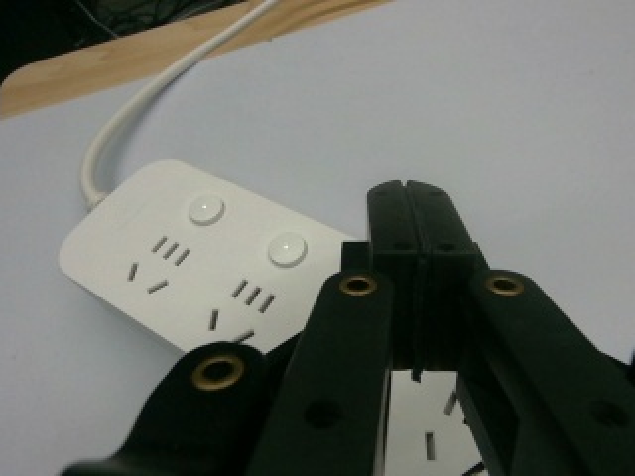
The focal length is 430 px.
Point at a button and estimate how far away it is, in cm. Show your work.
Position in the image: (288, 248)
Opposite edges: (268, 249), (306, 249)
Span in pixels = 306 - 268 = 38 px
Actual span ≈ 1.5 cm
Depth = focal length · actual span / span in pixels = 430 · 1.5 / 38 = 17.0 cm
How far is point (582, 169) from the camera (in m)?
0.222
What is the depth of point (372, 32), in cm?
30.9
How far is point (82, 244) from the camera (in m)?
0.175
